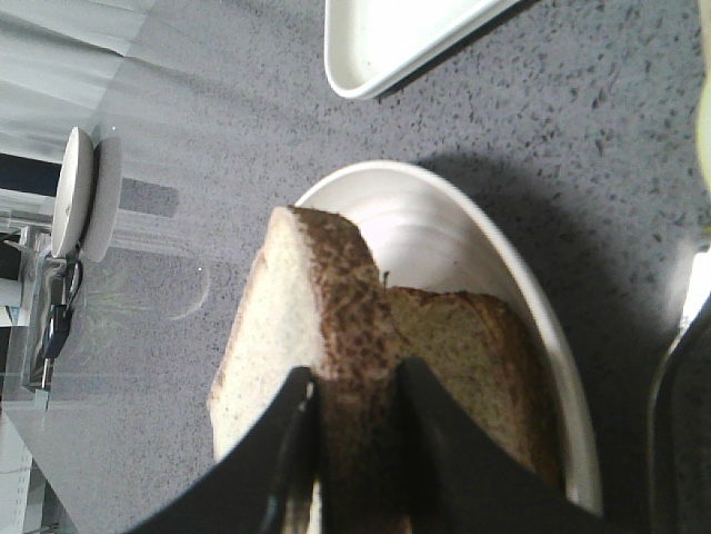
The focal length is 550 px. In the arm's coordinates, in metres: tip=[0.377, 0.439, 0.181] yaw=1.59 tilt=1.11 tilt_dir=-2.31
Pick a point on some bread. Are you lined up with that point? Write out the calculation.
Bread: at (470, 338)
Where the gripper would land if lowered straight down: (503, 406)
Error right in the image ≈ -0.007 m
Error up in the image ≈ 0.017 m
Image right, in the arm's axes = (cos(yaw), sin(yaw)) = (cos(1.59), sin(1.59)) = (-0.019, 1.000)
Image up, in the arm's axes = (-sin(yaw), cos(yaw)) = (-1.000, -0.019)
Move = error right · image right + error up · image up = -0.007 · (-0.019, 1.000) + 0.017 · (-1.000, -0.019) = (-0.017, -0.007) m
Target = tip + move = (0.377, 0.439) + (-0.017, -0.007) = (0.360, 0.432) m
Distance to move = √((-0.017)² + (-0.007)²) = 0.018 m
Lined up (within 0.02 m)? 0.018 < 0.02, so yes
